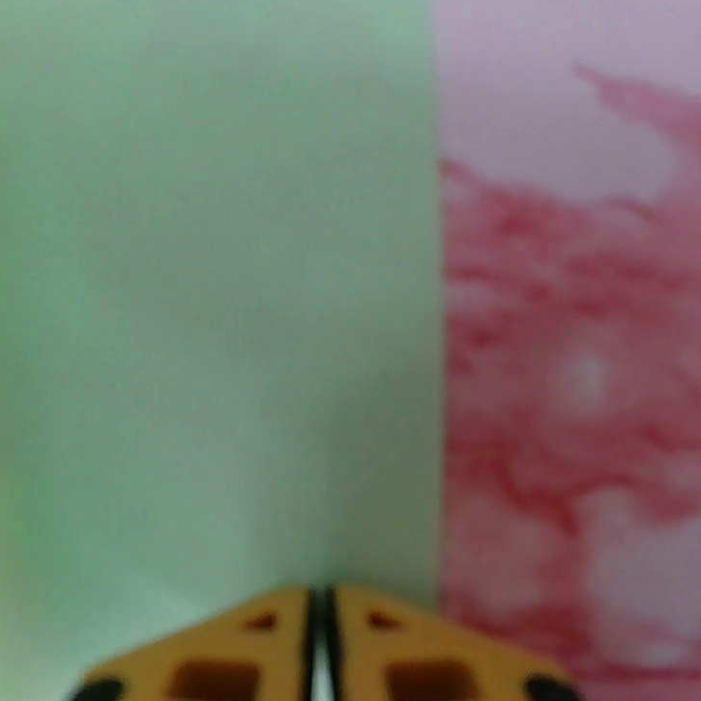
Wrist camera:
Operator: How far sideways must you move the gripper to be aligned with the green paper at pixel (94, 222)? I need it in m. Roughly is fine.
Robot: 0.04 meters to the left
